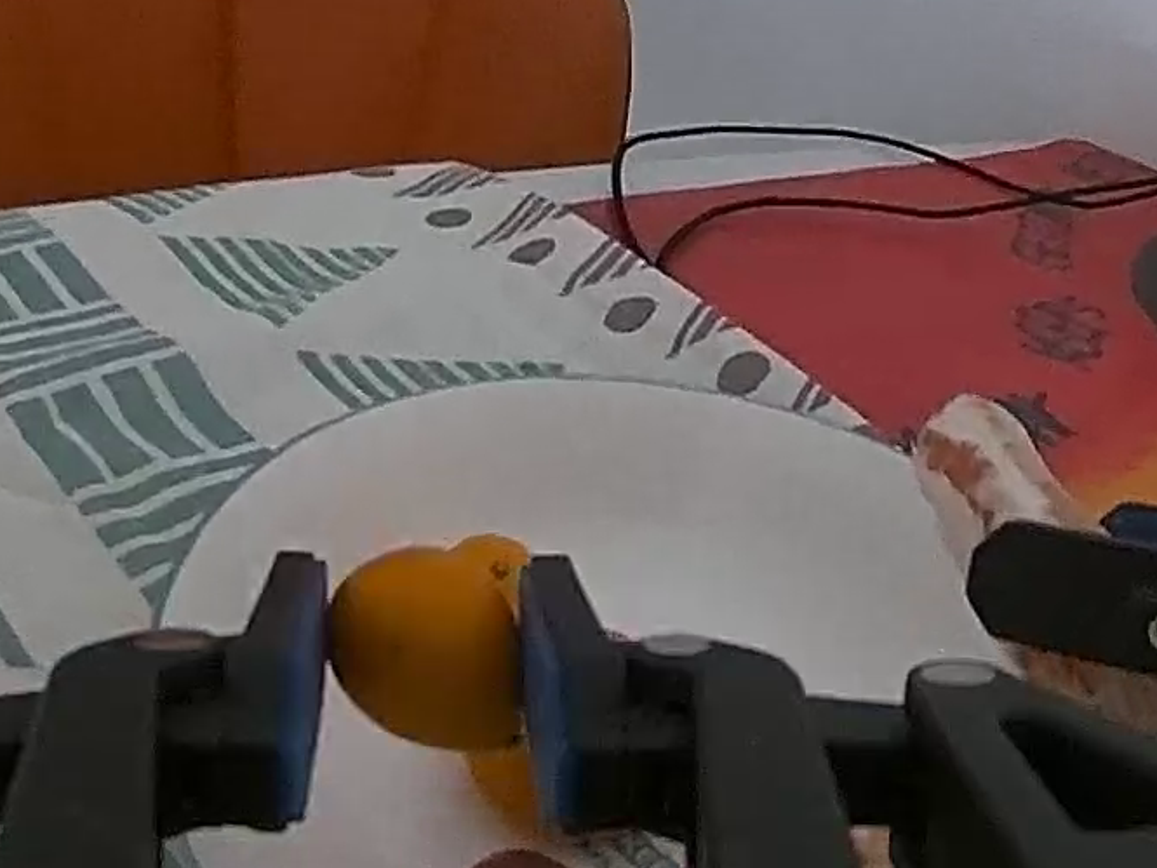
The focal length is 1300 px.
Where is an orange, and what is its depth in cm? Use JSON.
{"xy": [420, 621], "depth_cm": 13.6}
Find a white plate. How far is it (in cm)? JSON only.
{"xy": [728, 519], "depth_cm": 29.3}
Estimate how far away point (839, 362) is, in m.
0.433
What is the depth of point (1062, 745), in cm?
8.2
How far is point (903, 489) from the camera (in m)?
0.290
